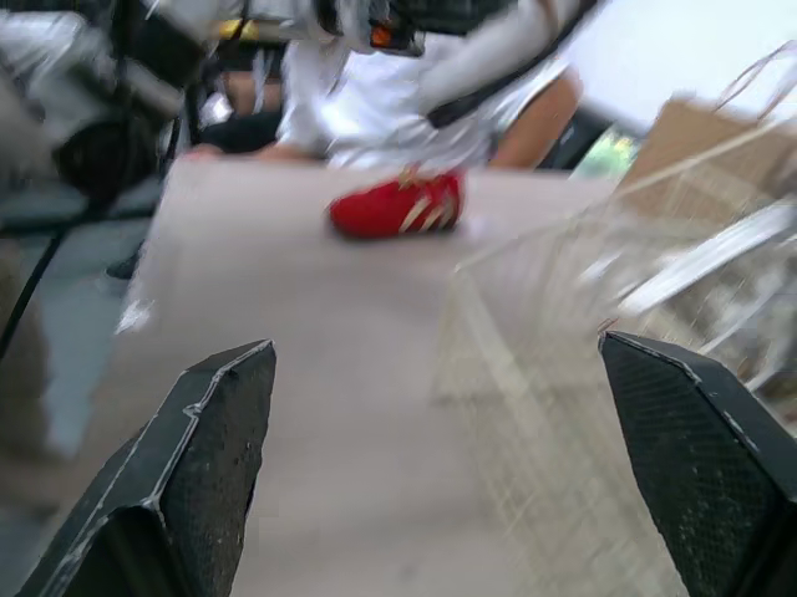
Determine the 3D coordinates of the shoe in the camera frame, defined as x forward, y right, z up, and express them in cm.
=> 50.7, 1.5, 10.1
